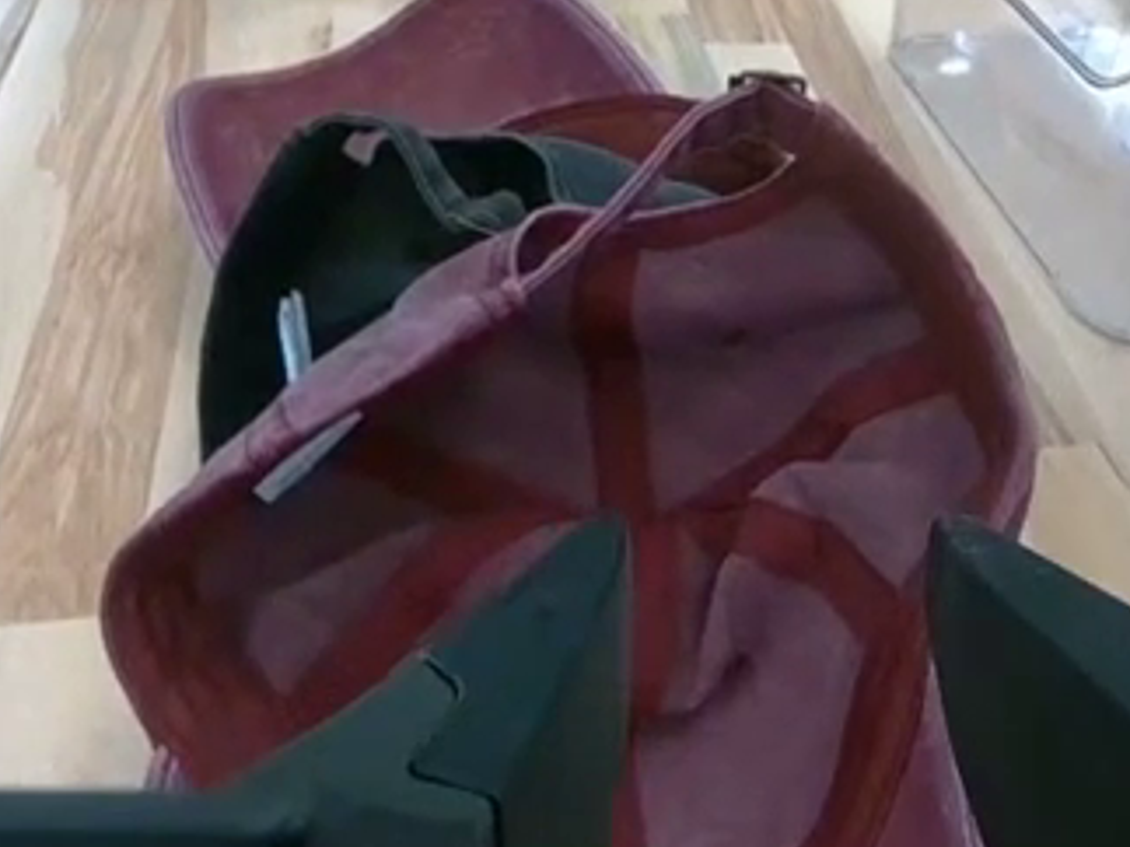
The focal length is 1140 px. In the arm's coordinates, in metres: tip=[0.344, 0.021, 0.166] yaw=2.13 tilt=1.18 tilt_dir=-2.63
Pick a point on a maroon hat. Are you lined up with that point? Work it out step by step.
Maroon hat: at (718, 369)
Spot straight below the gripper: below the image
Offset right in the image: about 0.014 m
Offset up in the image: about 0.147 m
Image right, in the arm's axes = (cos(yaw), sin(yaw)) = (cos(2.13), sin(2.13)) = (-0.531, 0.848)
Image up, in the arm's axes = (-sin(yaw), cos(yaw)) = (-0.848, -0.531)
Move = offset right * image right + offset up * image up = 0.014 * (-0.531, 0.848) + 0.147 * (-0.848, -0.531) = (-0.132, -0.066) m
Goal = tip + move = (0.344, 0.021) + (-0.132, -0.066) = (0.212, -0.045) m
Distance to move = sqrt((-0.132)^2 + (-0.066)^2) = 0.148 m
Lined up (within 0.02 m)? 0.148 >= 0.02, so no
